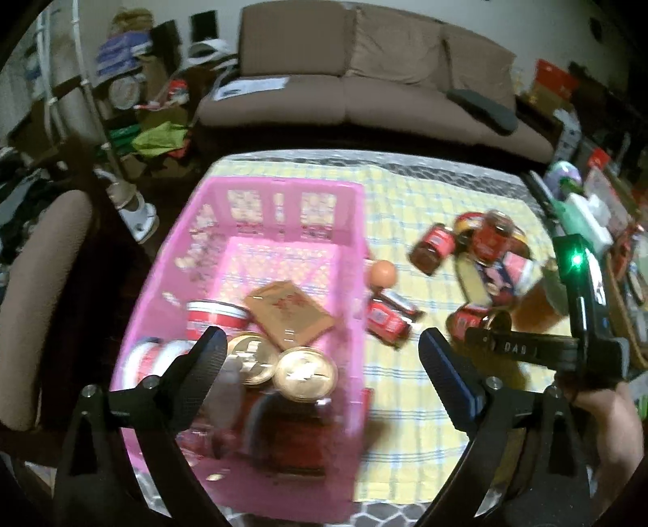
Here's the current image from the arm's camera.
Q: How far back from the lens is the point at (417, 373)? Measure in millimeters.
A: 242 millimeters
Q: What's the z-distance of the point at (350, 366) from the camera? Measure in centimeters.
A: 16.2 centimeters
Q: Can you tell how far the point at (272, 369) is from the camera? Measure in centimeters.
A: 19.3 centimeters
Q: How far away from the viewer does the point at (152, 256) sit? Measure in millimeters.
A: 820 millimeters
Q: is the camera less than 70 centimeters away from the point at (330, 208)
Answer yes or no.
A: yes
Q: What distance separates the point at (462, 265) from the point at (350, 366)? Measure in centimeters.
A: 24.0 centimeters
